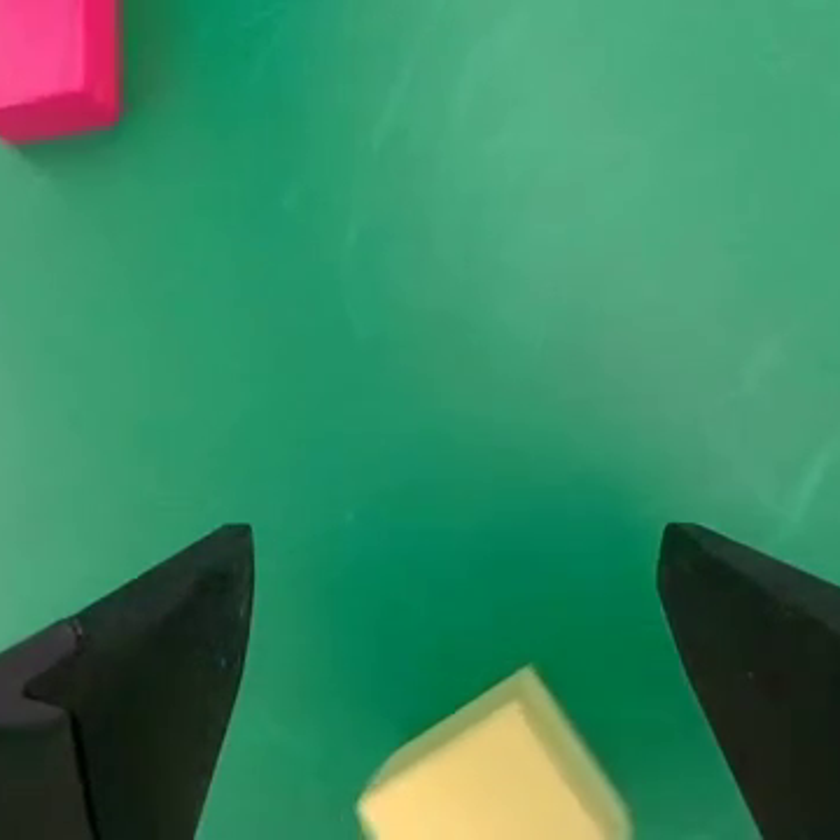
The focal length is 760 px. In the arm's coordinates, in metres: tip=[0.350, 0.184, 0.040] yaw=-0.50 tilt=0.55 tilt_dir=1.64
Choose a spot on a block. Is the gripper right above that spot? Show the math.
Block: at (40, 45)
Where the gripper would land: (492, 542)
Error right in the picture ≈ -0.087 m
Error up in the picture ≈ 0.099 m
Picture right, in the arm's axes = (cos(yaw), sin(yaw)) = (cos(-0.50), sin(-0.50)) = (0.878, -0.479)
Picture up, in the arm's axes = (-sin(yaw), cos(yaw)) = (0.479, 0.878)
Move = error right × picture right + error up × picture up = -0.087 × (0.878, -0.479) + 0.099 × (0.479, 0.878) = (-0.029, 0.129) m
New position = tip + move = (0.350, 0.184) + (-0.029, 0.129) = (0.321, 0.313) m
Distance to move = √((-0.029)² + 0.129²) = 0.132 m
Lined up (within 0.02 m)? 0.132 ≥ 0.02, so no
